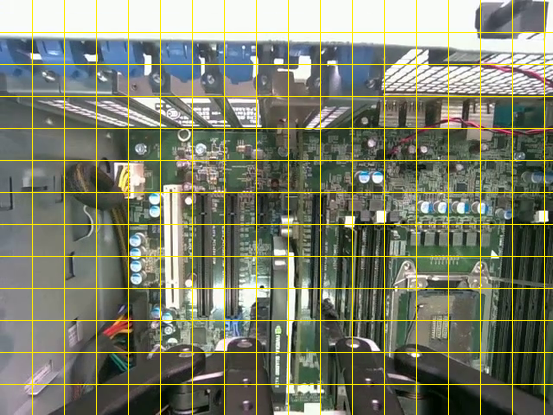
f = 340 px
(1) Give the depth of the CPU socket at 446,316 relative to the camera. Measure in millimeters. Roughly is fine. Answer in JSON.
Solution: {"value_mm": 253}
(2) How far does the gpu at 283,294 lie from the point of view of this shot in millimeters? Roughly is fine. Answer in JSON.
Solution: {"value_mm": 176}
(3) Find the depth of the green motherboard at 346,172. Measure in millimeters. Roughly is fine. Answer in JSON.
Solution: {"value_mm": 241}
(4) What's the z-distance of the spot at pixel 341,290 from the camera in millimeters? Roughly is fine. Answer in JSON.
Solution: {"value_mm": 249}
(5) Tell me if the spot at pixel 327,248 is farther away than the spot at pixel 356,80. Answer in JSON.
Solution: {"value": true}
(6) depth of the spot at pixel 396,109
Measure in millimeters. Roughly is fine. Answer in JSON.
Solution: {"value_mm": 222}
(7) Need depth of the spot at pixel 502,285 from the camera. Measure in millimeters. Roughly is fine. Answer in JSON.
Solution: {"value_mm": 252}
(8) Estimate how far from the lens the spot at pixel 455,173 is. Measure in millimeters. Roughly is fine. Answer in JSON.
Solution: {"value_mm": 243}
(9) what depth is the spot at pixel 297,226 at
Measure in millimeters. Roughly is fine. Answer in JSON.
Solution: {"value_mm": 191}
